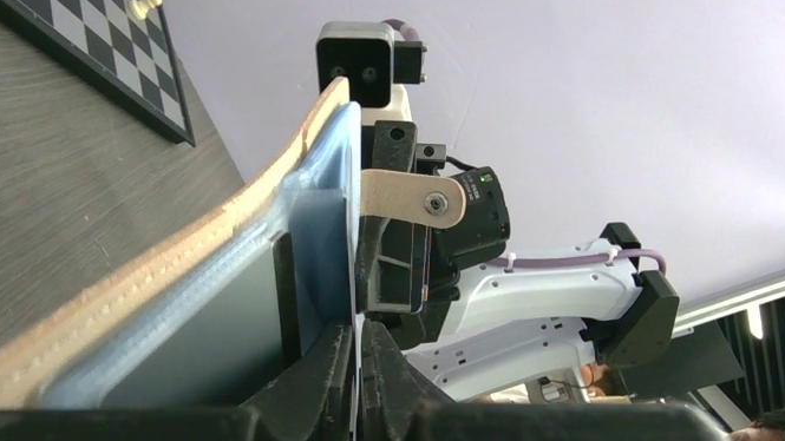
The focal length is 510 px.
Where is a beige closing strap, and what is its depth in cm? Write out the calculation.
Location: (420, 199)
Opposite edges: (409, 222), (415, 175)
Span in the image = √((415 - 409)² + (222 - 175)²) = 47 px
Real span ≈ 1.9 cm
Depth = focal length × real span / span in the image = 510 × 1.9 / 47 = 20.6 cm
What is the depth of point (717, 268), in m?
0.851
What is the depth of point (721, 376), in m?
0.976
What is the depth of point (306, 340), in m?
0.132
